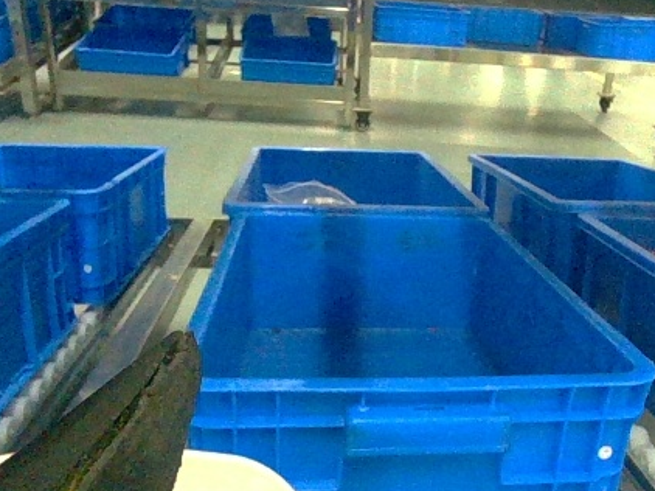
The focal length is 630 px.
How should I move — left/right, up/down — so the gripper aims at the blue crate at (475,484)? (Unit: centimeters)
Right by 5.3 cm; down by 29.1 cm

Along the gripper's pointing direction, would the blue crate at (475,484) lie beyond a 30 cm advance? (yes/no)
No

